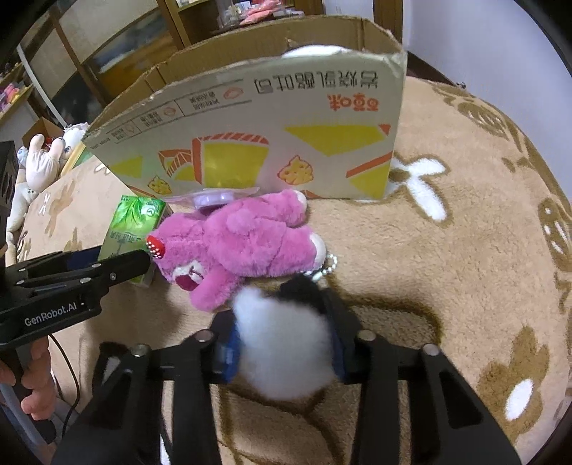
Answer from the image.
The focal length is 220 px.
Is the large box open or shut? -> The large box is open at the top.
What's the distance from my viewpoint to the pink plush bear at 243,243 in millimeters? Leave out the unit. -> 116
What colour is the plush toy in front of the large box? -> The plush toy is pink.
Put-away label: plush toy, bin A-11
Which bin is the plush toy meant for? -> Bin A-11
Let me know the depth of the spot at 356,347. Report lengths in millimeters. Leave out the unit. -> 73
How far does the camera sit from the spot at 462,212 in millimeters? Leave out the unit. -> 129
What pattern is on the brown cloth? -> Flower shapes
